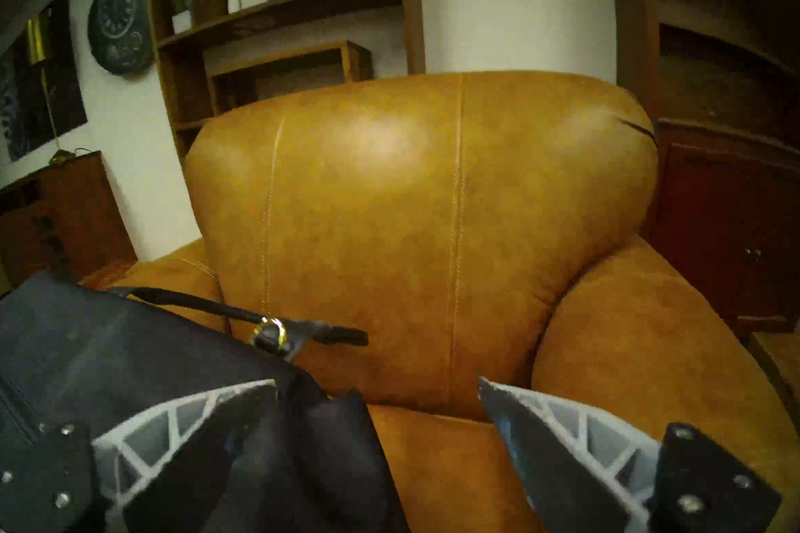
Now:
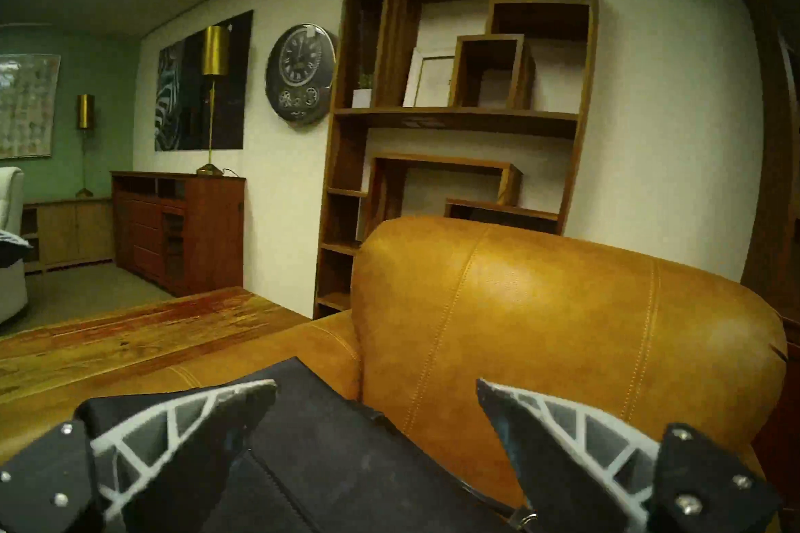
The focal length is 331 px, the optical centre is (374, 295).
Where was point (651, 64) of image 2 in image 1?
out of view
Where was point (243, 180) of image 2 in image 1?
[98, 153]
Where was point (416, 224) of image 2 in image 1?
[227, 117]
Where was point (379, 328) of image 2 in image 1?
[218, 232]
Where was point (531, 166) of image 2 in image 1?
[374, 40]
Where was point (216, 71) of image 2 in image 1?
[42, 56]
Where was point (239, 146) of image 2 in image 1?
[84, 121]
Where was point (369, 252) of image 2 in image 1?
[192, 160]
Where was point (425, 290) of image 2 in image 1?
[245, 176]
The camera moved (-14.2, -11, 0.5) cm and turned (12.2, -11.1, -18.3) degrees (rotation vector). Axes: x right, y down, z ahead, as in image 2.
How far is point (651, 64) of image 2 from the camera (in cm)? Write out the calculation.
Match in image 1: out of view, so can't triangulate
Depth by eye ≈ 103.4 cm
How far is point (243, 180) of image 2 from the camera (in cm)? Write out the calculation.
Match in image 1: (98, 153)
Lens distortion: too large to triangulate
Depth by eye ≈ 241.2 cm
